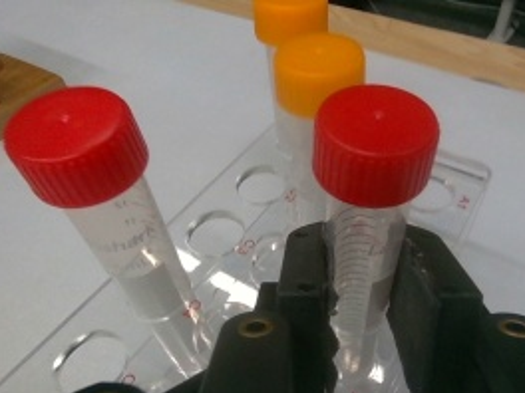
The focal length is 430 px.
Input: Tell me how wide the red cap at x=76, y=149 is. Roughly is fine.
Output: 2 cm.
